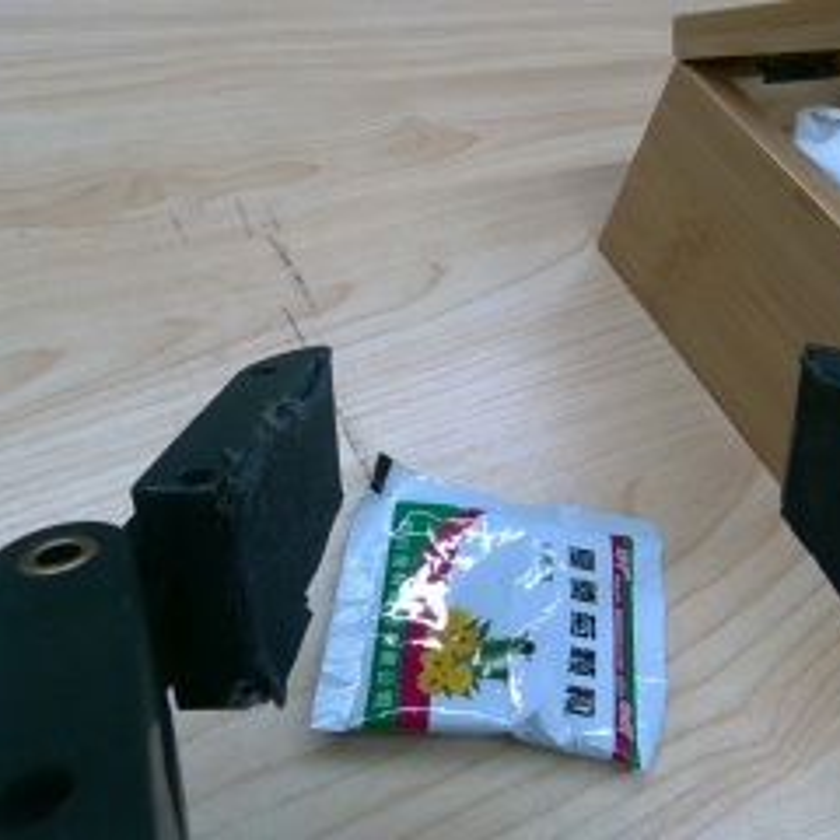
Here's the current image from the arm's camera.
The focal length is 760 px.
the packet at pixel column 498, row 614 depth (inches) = 6.9
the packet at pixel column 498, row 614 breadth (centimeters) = 8.0
